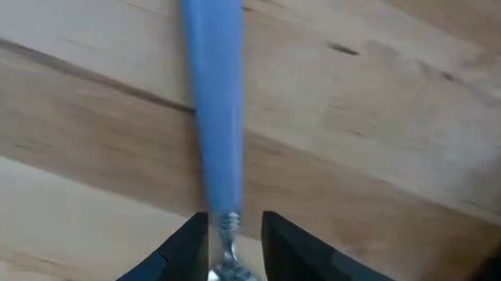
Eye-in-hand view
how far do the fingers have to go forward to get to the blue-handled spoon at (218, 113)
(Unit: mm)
The blue-handled spoon at (218, 113): 23mm.
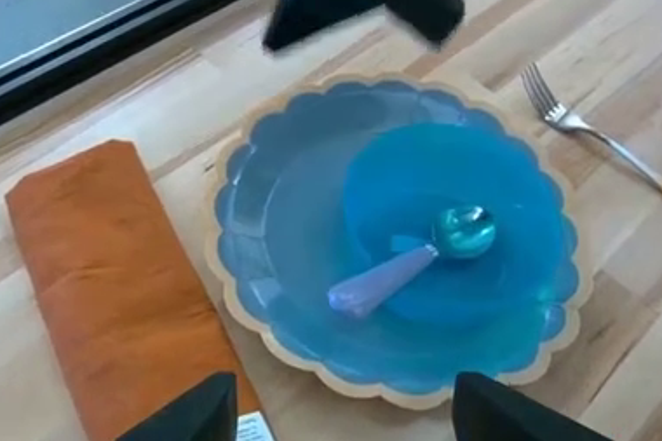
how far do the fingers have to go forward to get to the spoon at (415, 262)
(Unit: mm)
The spoon at (415, 262): 222mm.
